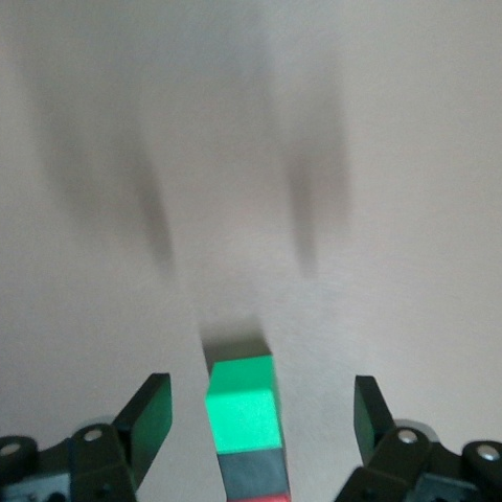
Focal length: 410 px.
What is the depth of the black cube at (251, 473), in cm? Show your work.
Real size ≈ 3.0 cm
Endpoints: (222, 478), (286, 469)
Size in pixels = √((286 − 222)² + (478 − 469)²) = 65 px
Depth = focal length × real size / size in pixels = 410 × 3.0 / 65 = 18.9 cm
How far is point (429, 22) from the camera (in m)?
0.180
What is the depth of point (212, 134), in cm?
19.1
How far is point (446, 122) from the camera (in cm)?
19.3
